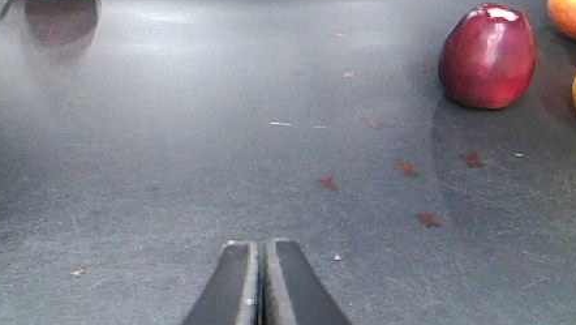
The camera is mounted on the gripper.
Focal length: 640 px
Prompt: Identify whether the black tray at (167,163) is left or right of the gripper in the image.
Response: left

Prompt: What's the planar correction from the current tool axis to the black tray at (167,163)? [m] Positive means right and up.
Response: -0.064, -0.131

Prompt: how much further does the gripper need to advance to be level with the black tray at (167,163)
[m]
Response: 0.348

